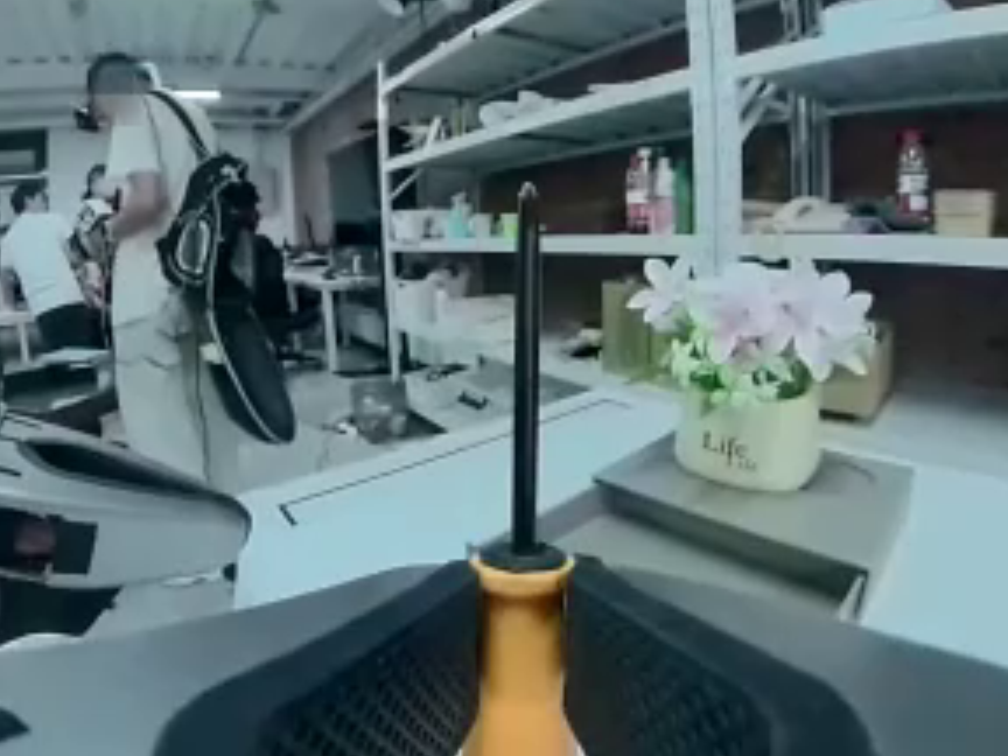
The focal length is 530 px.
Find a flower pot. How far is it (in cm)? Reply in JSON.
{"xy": [764, 449], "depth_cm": 39.4}
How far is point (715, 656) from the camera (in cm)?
6.5
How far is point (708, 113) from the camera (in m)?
1.20
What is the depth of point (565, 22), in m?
1.86
